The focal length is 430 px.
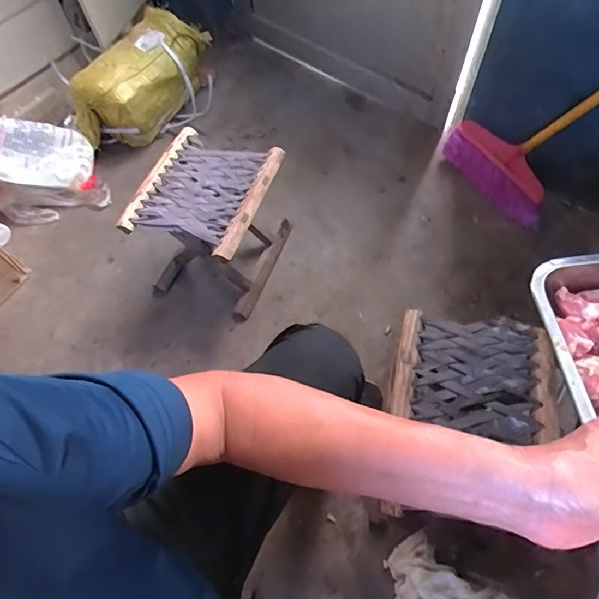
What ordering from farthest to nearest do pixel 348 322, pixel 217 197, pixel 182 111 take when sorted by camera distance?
pixel 182 111, pixel 348 322, pixel 217 197

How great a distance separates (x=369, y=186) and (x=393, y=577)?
83.1cm

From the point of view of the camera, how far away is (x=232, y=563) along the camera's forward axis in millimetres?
418

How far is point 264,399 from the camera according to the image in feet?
1.12

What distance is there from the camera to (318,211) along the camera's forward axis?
3.538ft

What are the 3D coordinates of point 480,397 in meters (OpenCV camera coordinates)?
(0.257, 0.139, 0.610)

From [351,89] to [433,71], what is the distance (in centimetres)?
25.8

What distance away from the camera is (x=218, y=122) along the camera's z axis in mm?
1153

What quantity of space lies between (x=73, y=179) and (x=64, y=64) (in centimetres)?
30.5

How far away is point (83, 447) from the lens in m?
0.23

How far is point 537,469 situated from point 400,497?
9.1 centimetres

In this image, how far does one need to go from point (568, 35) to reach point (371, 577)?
1045mm

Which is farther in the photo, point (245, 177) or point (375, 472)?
point (245, 177)

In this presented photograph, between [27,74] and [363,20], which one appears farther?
[363,20]

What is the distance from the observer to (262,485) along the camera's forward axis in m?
0.43

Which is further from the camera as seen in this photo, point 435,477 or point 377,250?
point 377,250

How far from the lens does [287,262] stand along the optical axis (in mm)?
1015

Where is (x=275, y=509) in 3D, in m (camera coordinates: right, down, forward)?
(-0.024, 0.212, 0.434)

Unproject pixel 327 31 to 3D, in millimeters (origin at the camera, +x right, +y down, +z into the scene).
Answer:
(79, -766, 1229)

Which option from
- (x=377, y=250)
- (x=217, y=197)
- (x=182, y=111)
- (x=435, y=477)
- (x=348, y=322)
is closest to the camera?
(x=435, y=477)

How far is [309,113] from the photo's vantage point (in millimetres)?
1224

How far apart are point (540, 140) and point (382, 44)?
0.49 metres

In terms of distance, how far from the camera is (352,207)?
3.526 ft
